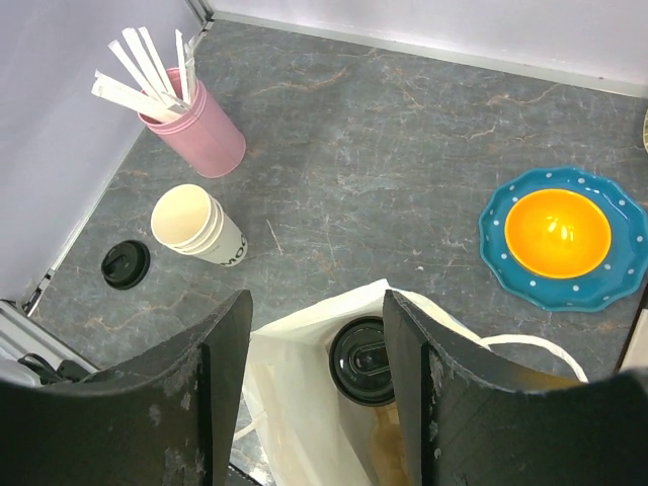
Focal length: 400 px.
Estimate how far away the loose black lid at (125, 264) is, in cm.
66.4
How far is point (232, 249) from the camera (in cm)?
58.7
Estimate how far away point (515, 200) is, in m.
0.544
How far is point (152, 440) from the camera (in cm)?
6.1
